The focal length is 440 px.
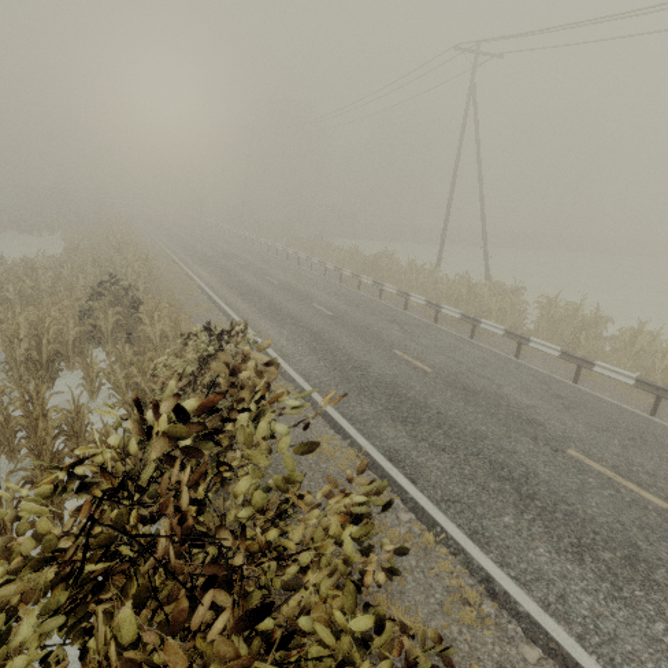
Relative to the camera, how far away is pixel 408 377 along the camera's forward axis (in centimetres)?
1189

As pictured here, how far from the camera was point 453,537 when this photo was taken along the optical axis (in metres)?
6.55

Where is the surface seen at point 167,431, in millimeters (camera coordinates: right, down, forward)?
(-909, 532, 2299)

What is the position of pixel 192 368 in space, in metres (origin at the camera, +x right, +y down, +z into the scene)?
(-2.37, 0.58, 7.09)

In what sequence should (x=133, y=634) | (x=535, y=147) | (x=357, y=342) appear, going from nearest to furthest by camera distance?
(x=133, y=634), (x=357, y=342), (x=535, y=147)

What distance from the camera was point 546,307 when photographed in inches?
660

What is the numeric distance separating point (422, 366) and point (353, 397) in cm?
302

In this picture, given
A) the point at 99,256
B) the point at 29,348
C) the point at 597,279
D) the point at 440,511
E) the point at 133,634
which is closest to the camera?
the point at 133,634

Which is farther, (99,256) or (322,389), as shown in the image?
(99,256)

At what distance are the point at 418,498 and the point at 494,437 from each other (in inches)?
110

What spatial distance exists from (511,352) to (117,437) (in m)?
14.5

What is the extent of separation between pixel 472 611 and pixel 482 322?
11.3 metres

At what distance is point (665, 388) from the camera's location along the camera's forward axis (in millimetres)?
10889

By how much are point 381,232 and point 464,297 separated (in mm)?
34406

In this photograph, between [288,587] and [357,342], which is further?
[357,342]

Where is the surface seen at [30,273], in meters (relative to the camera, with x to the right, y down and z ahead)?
(-11.46, -2.30, 15.66)

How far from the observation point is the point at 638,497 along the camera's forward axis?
7738 millimetres

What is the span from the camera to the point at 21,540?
3219 millimetres

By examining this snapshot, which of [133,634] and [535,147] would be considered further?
[535,147]
